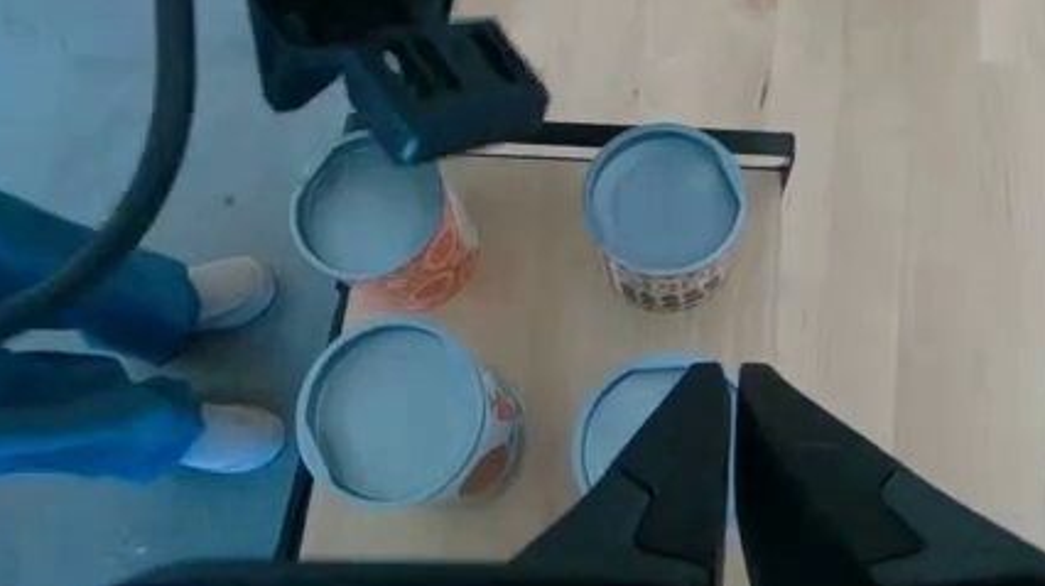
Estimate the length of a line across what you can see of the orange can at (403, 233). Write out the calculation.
Real span ≈ 8.0 cm
Opposite edges: (308, 174), (470, 275)
Apparent span = √((470 - 308)² + (275 - 174)²) = 191 px
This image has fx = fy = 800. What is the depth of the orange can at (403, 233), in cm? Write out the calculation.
Distance = focal length · real span / apparent span = 800 · 8.0 / 191 = 33.5 cm
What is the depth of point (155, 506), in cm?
127.5
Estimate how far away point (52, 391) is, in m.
0.976
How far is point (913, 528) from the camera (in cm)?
6.3
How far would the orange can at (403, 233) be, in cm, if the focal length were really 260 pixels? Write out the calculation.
Distance = focal length · real span / apparent span = 260 · 8.0 / 191 = 10.9 cm
